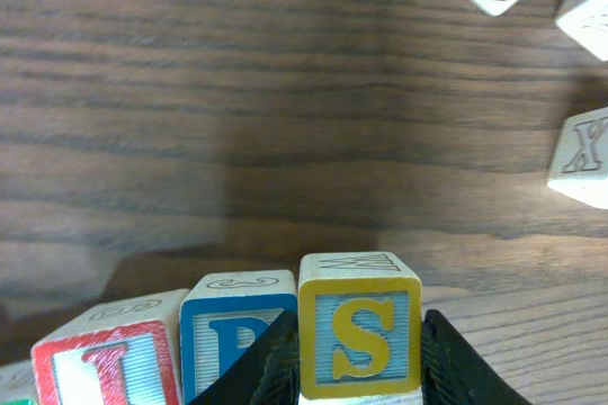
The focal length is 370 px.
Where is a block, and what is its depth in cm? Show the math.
Position in the image: (359, 287)
Endpoints: (300, 326), (420, 323)
Size in the image = sqrt((420 - 300)**2 + (326 - 323)**2) = 120 px
True size ~ 2.8 cm
Distance = focal length * true size / size in the image = 370 * 2.8 / 120 = 8.6 cm
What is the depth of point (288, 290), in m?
0.096
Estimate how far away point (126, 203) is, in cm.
11.5
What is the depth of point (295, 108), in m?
0.126
